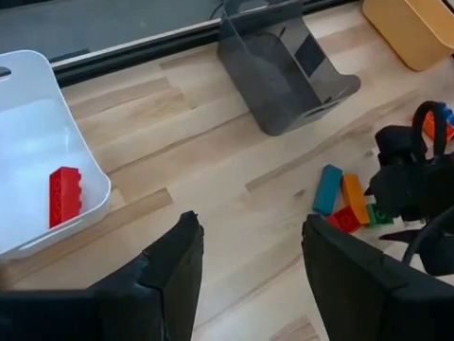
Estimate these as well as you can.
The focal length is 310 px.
Q: How far away from the viewer does the red block at pixel (64,178) sit, in mm? Answer in JSON.
A: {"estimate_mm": 331}
Q: how far is the grey bin at pixel (291,84) off the gripper centerline, left or right, in mm? Answer in JSON. Use signs: + is right.
A: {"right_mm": 96}
Q: fingers to the orange block at pixel (354,198) how far
(in mm) Answer in JSON.
A: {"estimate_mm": 370}
Q: In the approach direction, what's the distance between the fingertips and the white bin at pixel (1,136), in mm? Answer in JSON.
A: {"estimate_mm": 261}
Q: What left-right shift would put the TCP in line with the white bin at pixel (1,136), in mm? Answer in JSON. Use signs: + is right.
A: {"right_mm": -281}
Q: To aim straight at the grey bin at pixel (291,84), how far up or down in the gripper's own frame should the gripper travel, in mm? Answer in JSON. Count down as positive.
A: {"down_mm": -21}
Q: Camera-to-grey bin at pixel (291,84) range, in mm? Answer in JSON.
A: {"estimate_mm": 499}
